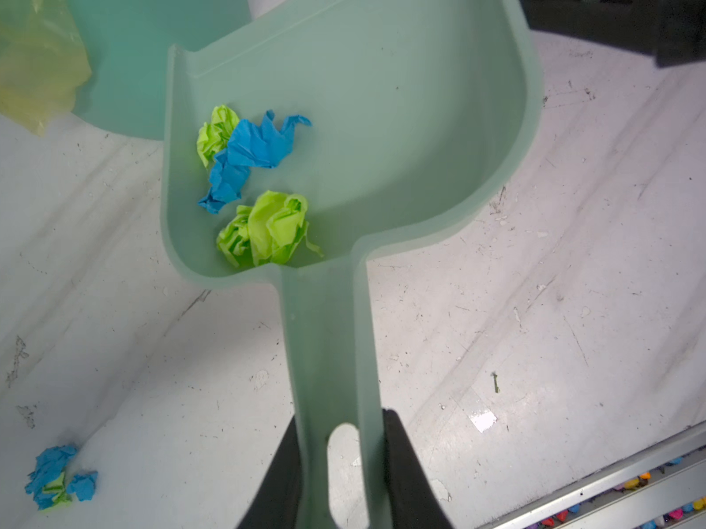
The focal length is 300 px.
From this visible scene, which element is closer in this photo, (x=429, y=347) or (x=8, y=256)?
(x=429, y=347)

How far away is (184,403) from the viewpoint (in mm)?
283

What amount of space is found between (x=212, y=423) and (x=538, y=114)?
1.057 feet

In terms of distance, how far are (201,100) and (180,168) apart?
0.135 ft

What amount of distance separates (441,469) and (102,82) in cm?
39.7

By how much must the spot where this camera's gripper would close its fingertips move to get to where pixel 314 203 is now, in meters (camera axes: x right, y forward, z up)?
(-0.015, 0.041, 0.076)

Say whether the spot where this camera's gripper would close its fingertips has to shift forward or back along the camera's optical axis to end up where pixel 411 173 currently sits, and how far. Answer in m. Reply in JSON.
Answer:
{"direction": "forward", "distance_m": 0.030}

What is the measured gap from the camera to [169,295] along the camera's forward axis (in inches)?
11.80

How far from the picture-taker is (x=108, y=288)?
30.5cm

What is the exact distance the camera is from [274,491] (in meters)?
0.060

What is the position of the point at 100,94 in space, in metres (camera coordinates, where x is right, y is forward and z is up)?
(-0.202, 0.232, 0.128)

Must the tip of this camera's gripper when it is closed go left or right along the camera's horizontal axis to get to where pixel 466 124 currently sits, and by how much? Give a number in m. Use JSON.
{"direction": "right", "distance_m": 0.046}

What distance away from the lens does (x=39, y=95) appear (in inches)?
8.29

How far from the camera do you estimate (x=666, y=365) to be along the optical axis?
0.855ft

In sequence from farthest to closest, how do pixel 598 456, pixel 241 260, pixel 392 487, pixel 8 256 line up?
pixel 8 256, pixel 598 456, pixel 241 260, pixel 392 487

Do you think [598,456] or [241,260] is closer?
[241,260]

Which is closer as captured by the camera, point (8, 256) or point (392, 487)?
point (392, 487)

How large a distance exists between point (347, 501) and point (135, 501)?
1.071 ft

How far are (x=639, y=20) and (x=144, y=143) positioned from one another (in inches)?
15.88

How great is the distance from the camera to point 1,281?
0.316 meters

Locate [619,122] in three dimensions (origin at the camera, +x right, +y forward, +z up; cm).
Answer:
(26.1, 29.5, 13.0)

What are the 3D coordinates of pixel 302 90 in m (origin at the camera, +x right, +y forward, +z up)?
(-0.025, 0.143, 0.079)

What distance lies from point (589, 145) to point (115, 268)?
19.44 inches

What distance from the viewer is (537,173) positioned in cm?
29.3

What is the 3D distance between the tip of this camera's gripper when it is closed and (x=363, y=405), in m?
0.025

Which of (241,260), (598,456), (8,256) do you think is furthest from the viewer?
(8,256)

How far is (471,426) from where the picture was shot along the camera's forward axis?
0.264 m
